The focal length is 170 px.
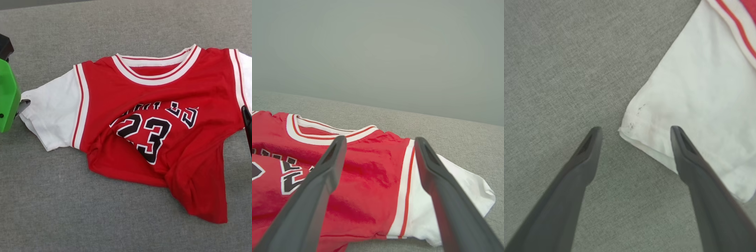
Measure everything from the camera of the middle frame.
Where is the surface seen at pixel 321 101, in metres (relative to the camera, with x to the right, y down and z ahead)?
(-0.138, -0.060, 0.417)

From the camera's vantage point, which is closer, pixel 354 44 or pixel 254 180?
pixel 254 180

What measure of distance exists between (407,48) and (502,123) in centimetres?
40.0

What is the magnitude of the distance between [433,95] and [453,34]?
7.31 inches

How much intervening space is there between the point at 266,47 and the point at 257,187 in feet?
2.118

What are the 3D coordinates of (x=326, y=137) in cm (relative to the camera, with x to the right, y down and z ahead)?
(-7.9, 1.8, 26.1)

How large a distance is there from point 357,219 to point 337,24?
53.8 centimetres

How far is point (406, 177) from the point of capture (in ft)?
0.716

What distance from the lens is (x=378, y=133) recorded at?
0.934 ft

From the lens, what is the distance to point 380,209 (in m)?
0.176

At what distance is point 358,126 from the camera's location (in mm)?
325

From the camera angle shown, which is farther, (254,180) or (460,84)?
(460,84)

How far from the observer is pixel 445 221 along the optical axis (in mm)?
68

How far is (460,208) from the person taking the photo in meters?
0.067

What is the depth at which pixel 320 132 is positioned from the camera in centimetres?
27.8

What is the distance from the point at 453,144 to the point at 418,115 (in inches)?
4.61

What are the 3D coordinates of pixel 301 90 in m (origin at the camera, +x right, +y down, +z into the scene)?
(-0.307, -0.143, 0.681)

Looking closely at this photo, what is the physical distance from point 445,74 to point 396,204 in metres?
0.457

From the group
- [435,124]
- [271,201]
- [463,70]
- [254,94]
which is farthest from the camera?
[463,70]

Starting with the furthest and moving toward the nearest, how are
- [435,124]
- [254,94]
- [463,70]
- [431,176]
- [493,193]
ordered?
[463,70] > [254,94] > [435,124] > [493,193] > [431,176]

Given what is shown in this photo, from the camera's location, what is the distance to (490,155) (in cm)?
29.1

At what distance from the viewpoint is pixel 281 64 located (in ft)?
2.086

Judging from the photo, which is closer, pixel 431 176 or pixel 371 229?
pixel 431 176
